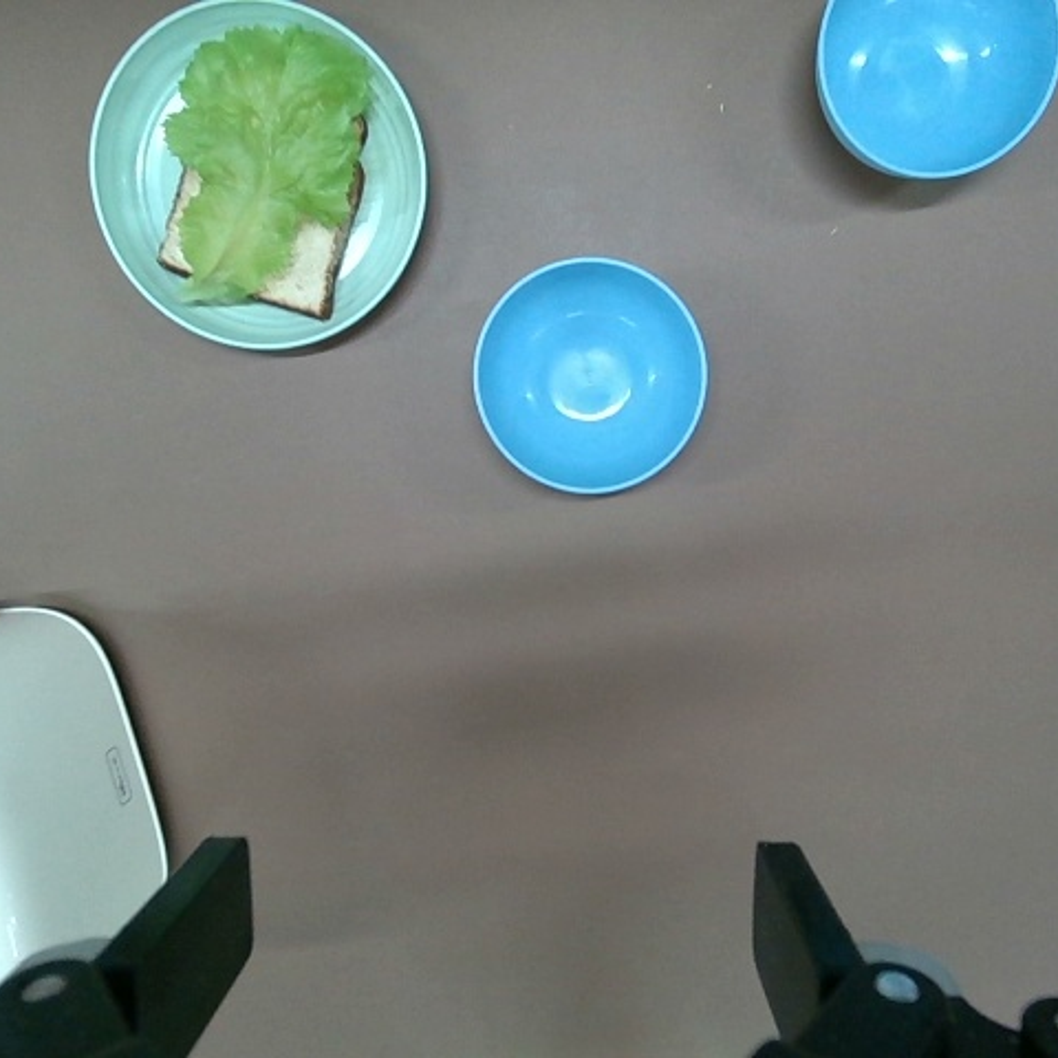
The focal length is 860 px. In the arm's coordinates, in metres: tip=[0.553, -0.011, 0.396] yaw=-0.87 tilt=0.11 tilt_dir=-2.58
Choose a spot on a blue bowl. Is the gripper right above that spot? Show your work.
Blue bowl: at (589, 353)
Spot straight below the gripper: (553, 511)
Offset right in the image ≈ 0.025 m
Offset up in the image ≈ 0.101 m
Image right, in the arm's axes = (cos(yaw), sin(yaw)) = (cos(-0.87), sin(-0.87)) = (0.645, -0.764)
Image up, in the arm's axes = (-sin(yaw), cos(yaw)) = (0.764, 0.645)
Move = offset right * image right + offset up * image up = 0.025 * (0.645, -0.764) + 0.101 * (0.764, 0.645) = (0.093, 0.046) m
Target = tip + move = (0.553, -0.011) + (0.093, 0.046) = (0.646, 0.035) m
Distance to move = sqrt(0.093^2 + 0.046^2) = 0.104 m
Lined up (within 0.02 m)? 0.104 >= 0.02, so no
